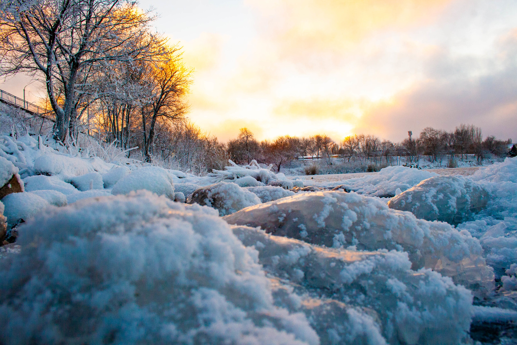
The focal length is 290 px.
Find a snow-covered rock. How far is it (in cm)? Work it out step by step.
Location: (373, 232)
Endpoints: (226, 216), (490, 268)
Size in the image = √((490 − 226)² + (268 − 216)²) = 269 px
True size ≈ 65.0 cm
Distance from the camera = focal length × true size / size in the image = 290 × 65.0 / 269 = 70.1 cm
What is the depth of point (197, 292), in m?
0.558
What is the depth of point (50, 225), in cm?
56.2
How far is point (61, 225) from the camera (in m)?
0.562
